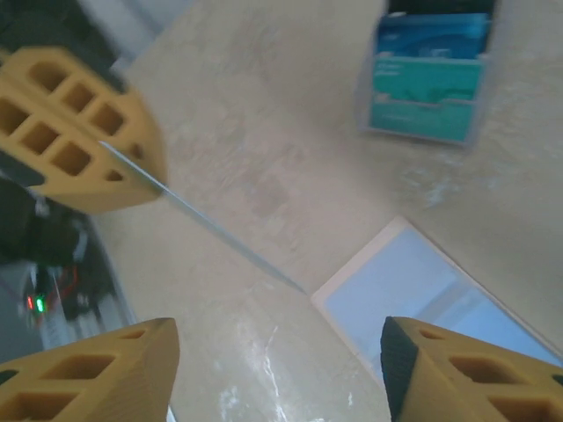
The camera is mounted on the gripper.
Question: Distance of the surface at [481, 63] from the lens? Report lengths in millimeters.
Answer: Roughly 259mm.

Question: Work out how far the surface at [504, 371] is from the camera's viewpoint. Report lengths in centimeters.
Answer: Maybe 6.7cm.

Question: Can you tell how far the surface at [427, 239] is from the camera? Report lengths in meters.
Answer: Somewhere near 0.279m.

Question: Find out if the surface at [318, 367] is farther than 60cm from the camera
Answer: No.

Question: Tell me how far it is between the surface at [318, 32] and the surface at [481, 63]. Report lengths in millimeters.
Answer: Close to 227mm.

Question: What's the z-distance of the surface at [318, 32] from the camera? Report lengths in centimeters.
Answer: Somewhere near 42.8cm.

